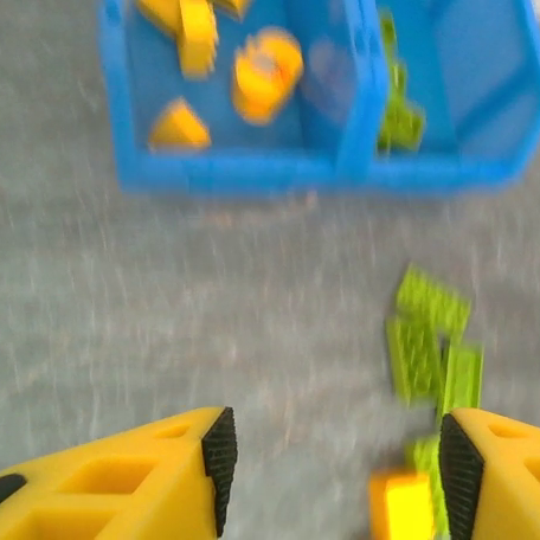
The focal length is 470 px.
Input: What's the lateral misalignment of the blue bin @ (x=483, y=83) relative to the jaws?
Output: Right by 12.5 cm
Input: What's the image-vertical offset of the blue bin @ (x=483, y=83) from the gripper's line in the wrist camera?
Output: Up by 3.2 cm
